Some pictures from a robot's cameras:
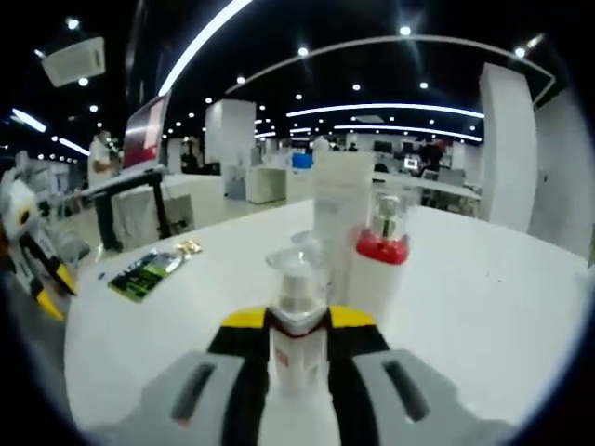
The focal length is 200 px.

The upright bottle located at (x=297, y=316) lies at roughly 0.09m from the camera.
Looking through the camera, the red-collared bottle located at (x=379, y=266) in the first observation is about 0.11m away.
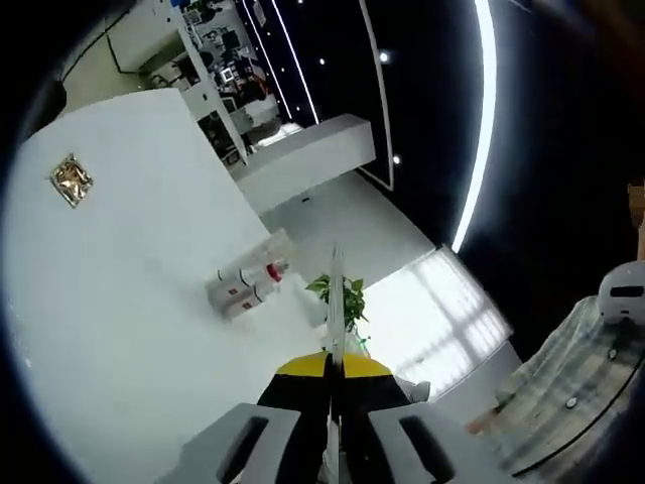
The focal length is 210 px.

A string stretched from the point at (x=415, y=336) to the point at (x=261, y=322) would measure 2.32m.
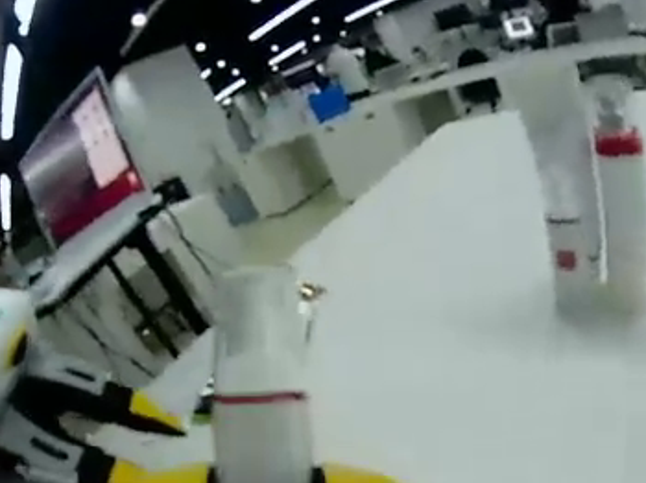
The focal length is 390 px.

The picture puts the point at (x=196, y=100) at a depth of 4.28m.
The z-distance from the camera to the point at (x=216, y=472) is 0.09m.
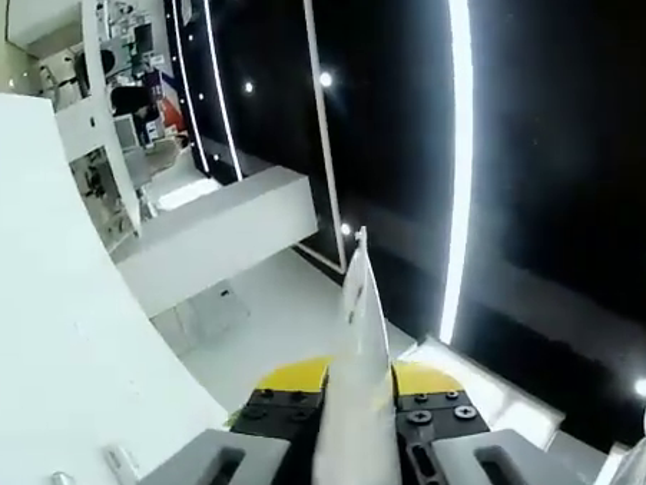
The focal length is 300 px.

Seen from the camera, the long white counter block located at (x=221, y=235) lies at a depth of 2.79m.
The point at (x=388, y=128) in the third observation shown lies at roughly 2.61m from the camera.
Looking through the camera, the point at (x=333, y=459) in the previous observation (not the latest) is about 0.23m away.
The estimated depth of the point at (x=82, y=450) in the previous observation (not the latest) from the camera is 0.17m.
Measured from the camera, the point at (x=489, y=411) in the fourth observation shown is 2.09m away.
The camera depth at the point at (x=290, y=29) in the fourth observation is 2.56m.
